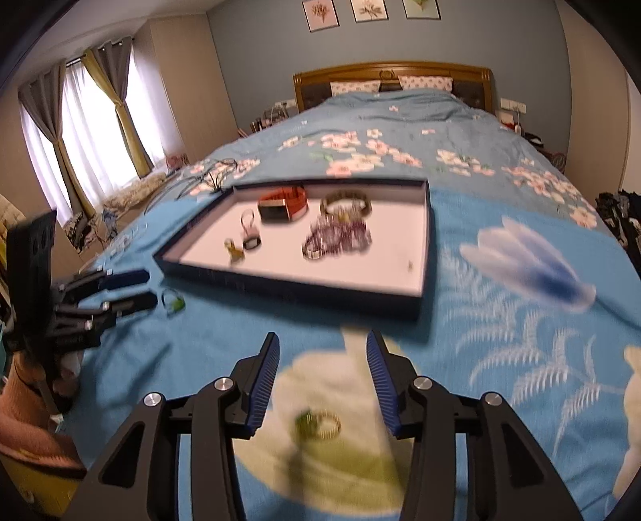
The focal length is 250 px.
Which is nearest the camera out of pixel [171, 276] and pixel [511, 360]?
pixel [511, 360]
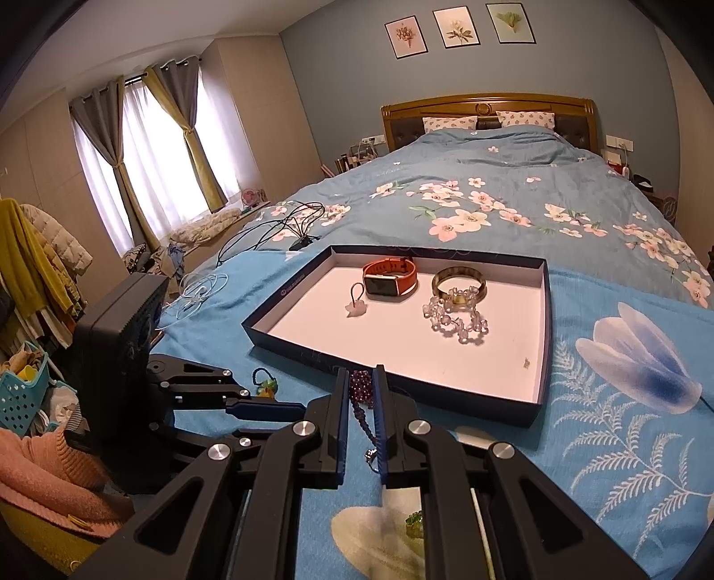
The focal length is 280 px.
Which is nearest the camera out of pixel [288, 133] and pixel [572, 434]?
pixel [572, 434]
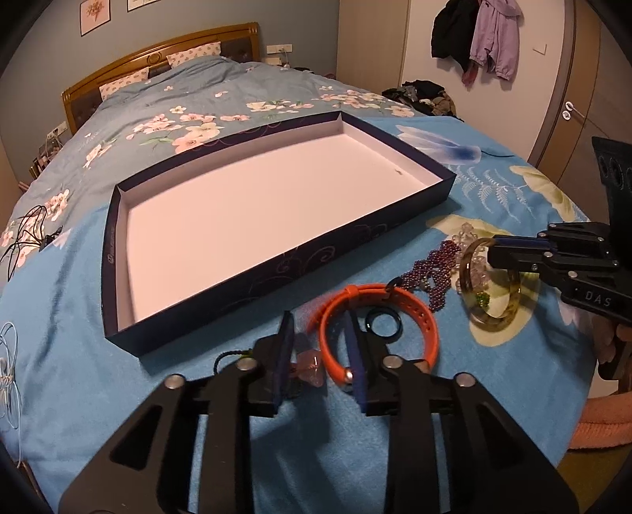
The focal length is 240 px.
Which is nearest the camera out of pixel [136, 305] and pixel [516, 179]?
pixel [136, 305]
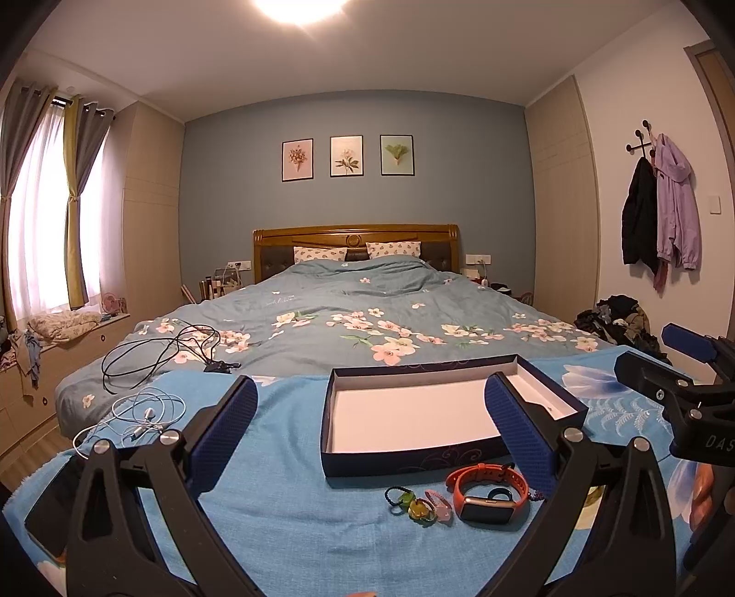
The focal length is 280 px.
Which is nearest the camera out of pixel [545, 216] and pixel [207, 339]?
pixel [207, 339]
